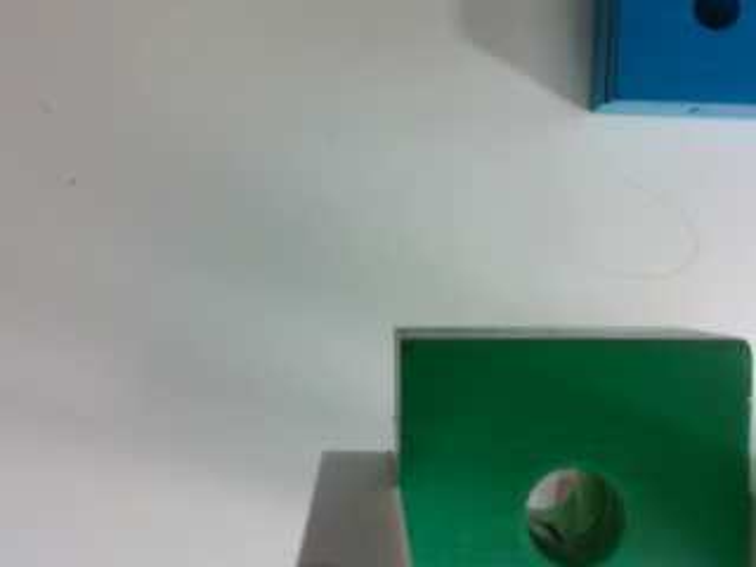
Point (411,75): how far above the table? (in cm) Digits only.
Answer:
0.0
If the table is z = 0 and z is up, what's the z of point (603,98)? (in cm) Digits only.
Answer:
2.0
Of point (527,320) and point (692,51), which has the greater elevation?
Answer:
point (692,51)
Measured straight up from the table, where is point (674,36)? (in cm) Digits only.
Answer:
2.9
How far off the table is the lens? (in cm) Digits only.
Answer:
29.5
